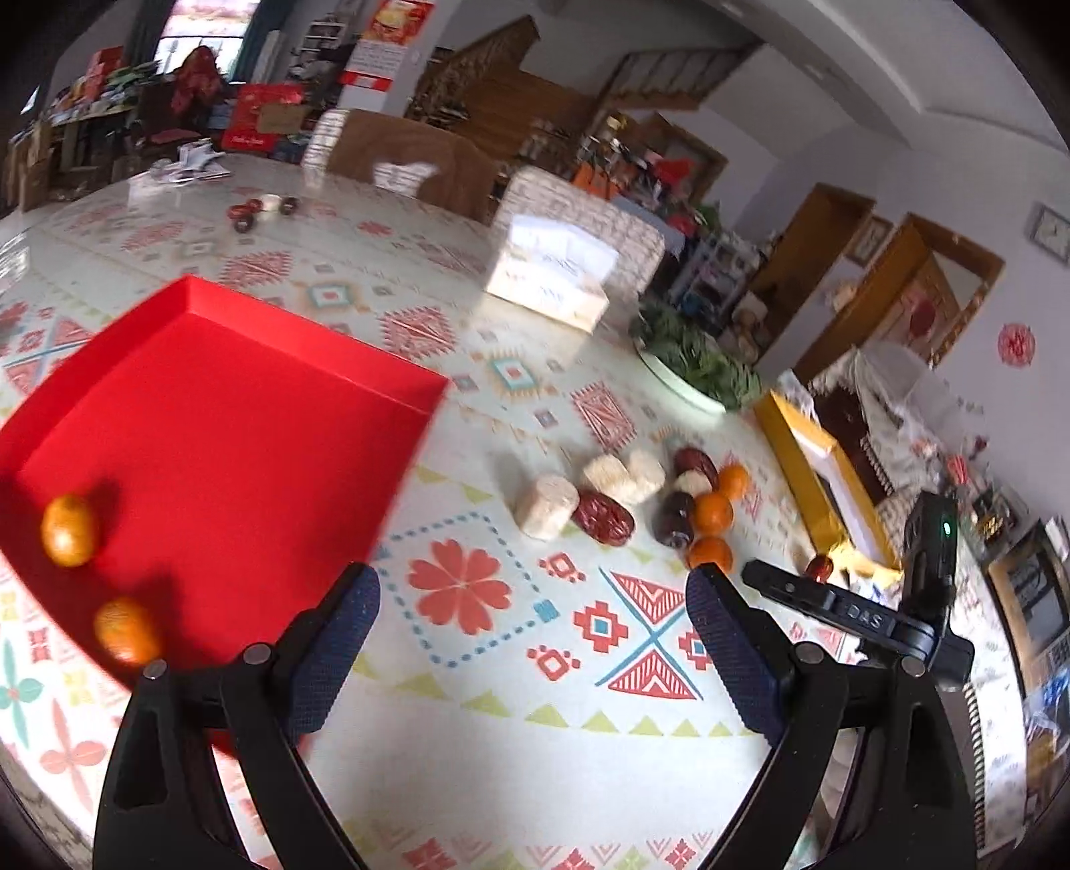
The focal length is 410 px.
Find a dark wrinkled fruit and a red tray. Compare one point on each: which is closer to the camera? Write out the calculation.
Dark wrinkled fruit: at (607, 520), depth ≈ 25.1 cm
Red tray: at (239, 445), depth ≈ 18.6 cm
Depths: 18.6 < 25.1
Closer to the camera: red tray
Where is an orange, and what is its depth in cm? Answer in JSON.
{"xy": [707, 551], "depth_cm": 27.0}
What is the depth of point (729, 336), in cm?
331.8
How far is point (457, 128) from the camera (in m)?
2.739
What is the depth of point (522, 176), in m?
0.779
